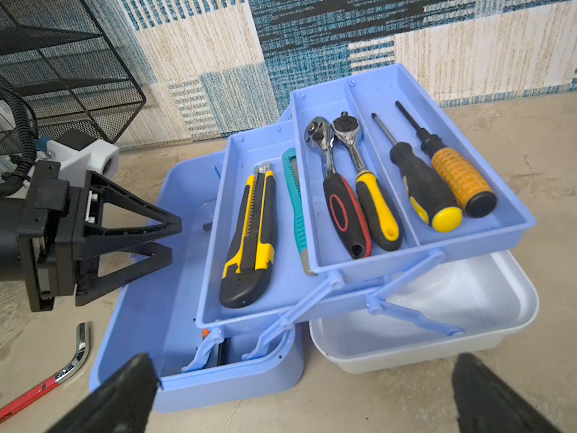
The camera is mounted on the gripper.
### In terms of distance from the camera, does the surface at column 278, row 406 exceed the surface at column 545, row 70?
no

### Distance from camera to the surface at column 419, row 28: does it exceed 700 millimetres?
no

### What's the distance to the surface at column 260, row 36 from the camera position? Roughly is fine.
486 millimetres

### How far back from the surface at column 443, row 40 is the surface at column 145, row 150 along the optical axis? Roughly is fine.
197 millimetres

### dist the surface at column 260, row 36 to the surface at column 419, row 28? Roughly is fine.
245 millimetres

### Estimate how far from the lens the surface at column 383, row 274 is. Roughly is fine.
178 millimetres

